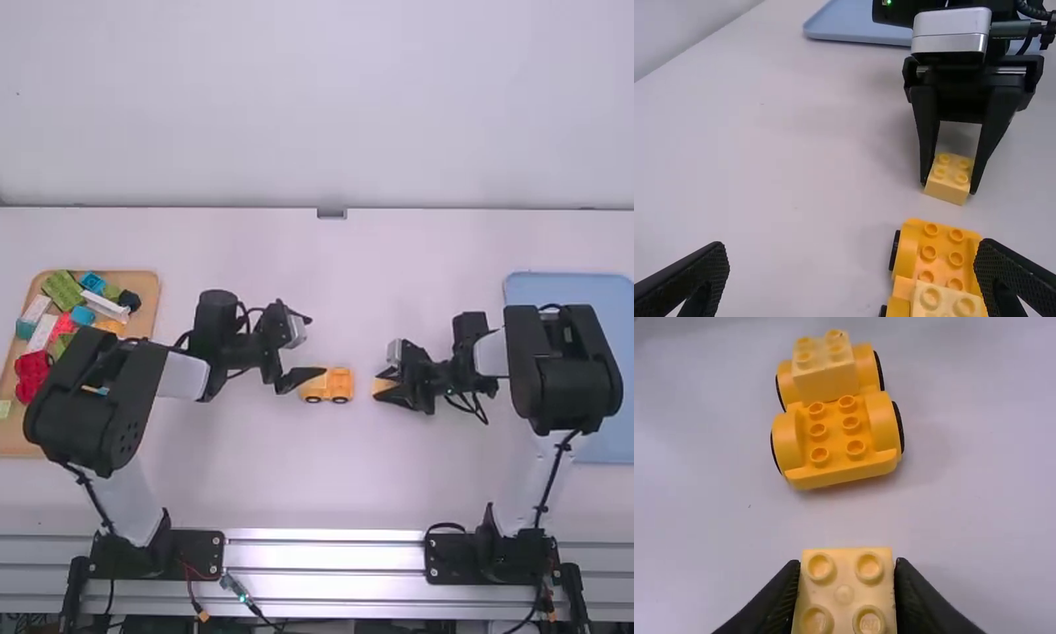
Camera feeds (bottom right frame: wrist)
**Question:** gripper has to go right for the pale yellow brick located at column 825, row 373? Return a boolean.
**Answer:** False

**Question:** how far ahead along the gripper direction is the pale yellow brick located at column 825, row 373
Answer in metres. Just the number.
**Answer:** 0.066

